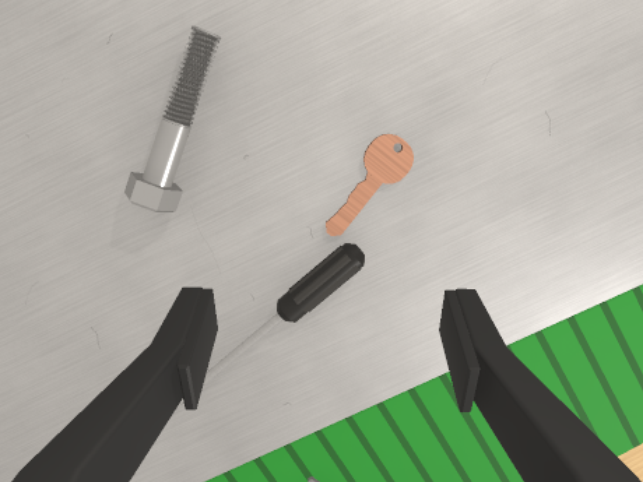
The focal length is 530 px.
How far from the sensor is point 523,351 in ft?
0.812

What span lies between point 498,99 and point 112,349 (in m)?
0.199

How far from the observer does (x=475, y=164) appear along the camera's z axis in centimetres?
22.4

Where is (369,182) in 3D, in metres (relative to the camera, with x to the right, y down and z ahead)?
(0.020, -0.025, 0.221)

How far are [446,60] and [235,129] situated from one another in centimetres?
9.1

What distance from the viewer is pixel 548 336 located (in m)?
0.246

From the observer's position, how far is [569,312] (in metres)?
0.241

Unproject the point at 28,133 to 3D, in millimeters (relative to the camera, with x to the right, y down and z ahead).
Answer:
(-119, -44, 214)

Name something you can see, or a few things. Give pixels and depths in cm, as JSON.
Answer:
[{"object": "screwdriver", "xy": [302, 298], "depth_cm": 22.1}, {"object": "key", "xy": [378, 173], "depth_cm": 22.0}, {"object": "bolt", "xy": [174, 132], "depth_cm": 20.2}]

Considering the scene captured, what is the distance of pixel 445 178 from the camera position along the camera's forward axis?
8.84 inches

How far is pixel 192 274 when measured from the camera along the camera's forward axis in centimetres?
23.1

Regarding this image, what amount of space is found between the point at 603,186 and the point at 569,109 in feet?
0.122

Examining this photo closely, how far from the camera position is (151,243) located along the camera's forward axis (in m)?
0.227

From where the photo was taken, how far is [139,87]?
8.33 inches

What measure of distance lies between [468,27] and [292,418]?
0.187m
